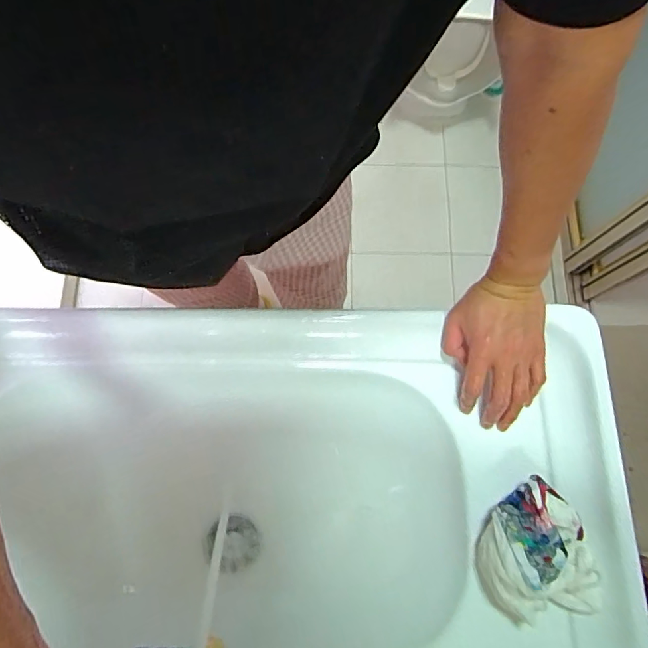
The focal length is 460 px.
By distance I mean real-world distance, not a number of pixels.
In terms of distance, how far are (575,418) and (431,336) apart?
17.0 cm

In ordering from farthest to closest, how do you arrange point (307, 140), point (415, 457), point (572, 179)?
1. point (415, 457)
2. point (307, 140)
3. point (572, 179)

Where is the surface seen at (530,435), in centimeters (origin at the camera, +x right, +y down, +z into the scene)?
(22.6, 12.2, 50.7)

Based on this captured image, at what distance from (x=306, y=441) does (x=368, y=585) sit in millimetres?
182

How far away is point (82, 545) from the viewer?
1.704 ft

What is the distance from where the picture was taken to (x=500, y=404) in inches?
18.36

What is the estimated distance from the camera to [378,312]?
0.509m

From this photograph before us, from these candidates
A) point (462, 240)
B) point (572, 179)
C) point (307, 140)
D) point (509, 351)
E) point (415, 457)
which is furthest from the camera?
point (462, 240)

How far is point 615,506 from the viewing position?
1.487ft

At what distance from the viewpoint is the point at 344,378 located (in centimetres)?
60.7

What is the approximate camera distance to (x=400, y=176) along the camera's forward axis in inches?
58.94

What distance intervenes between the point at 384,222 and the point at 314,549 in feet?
3.587

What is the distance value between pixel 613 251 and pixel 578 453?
94.0cm

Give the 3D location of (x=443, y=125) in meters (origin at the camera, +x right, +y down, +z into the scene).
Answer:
(0.388, -0.647, 1.506)

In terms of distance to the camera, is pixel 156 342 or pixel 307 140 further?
pixel 156 342

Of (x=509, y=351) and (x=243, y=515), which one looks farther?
(x=243, y=515)

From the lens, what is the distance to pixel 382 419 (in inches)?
22.77

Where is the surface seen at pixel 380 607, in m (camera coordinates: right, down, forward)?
(0.063, 0.314, 0.511)

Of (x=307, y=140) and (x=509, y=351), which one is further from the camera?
(x=509, y=351)

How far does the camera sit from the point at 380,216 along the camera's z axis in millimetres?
1470

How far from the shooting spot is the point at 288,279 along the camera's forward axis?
0.751m

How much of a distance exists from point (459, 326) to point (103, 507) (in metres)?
0.458

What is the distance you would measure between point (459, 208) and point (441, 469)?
3.542 feet
